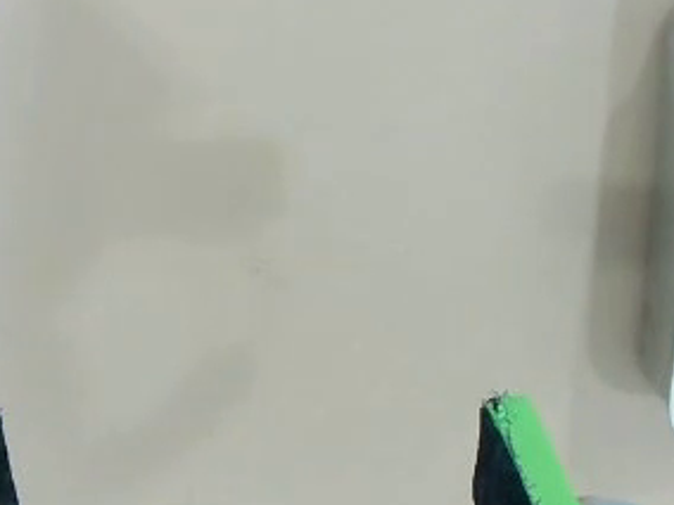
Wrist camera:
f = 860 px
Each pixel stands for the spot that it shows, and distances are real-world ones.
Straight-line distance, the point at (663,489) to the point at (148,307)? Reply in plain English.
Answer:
I get 25.3 cm.
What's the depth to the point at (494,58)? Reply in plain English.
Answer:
31.1 cm from the camera.
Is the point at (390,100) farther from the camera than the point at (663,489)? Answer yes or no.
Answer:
No.
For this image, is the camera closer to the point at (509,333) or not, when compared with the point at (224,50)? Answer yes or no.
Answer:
No.
